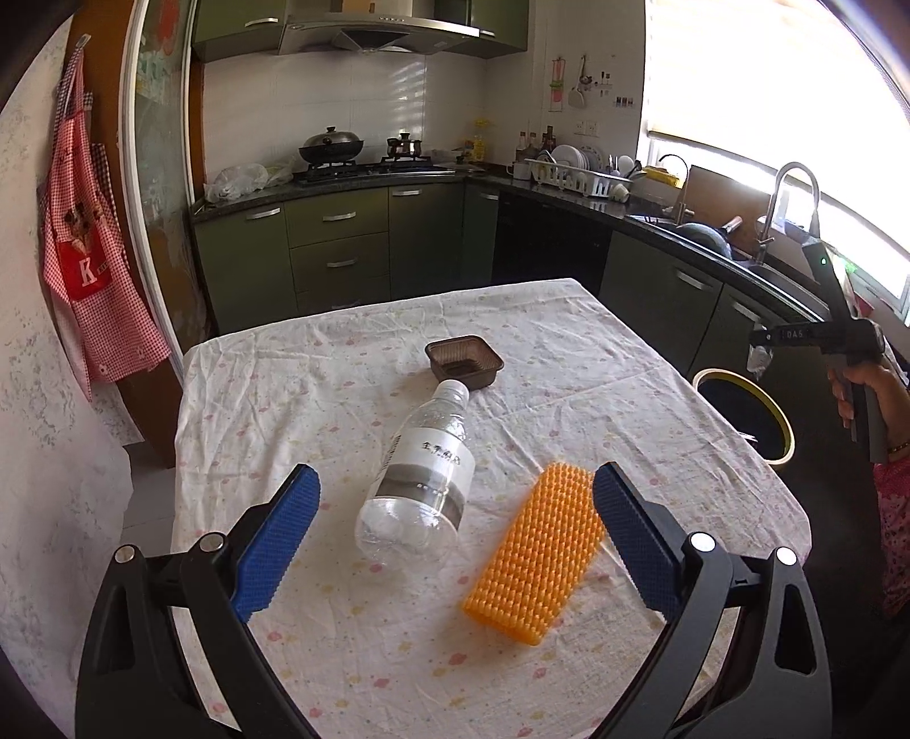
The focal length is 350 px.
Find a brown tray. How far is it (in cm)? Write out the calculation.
Location: (466, 360)
Edge pixels: (432, 371), (499, 356)
Span in pixels = √((499 − 432)² + (371 − 356)²) = 69 px
Physical span ≈ 7.3 cm
Depth = focal length × physical span ÷ span in pixels = 350 × 7.3 ÷ 69 = 37.0 cm
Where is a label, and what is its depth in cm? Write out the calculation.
Location: (427, 468)
Edge pixels: (386, 458), (469, 486)
Span in pixels = √((469 − 386)² + (486 − 458)²) = 88 px
Physical span ≈ 6.0 cm
Depth = focal length × physical span ÷ span in pixels = 350 × 6.0 ÷ 88 = 23.9 cm
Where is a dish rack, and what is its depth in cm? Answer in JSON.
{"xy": [589, 183], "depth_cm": 119.1}
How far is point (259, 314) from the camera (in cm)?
140.6
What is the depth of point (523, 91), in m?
1.495
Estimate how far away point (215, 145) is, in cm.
120.2
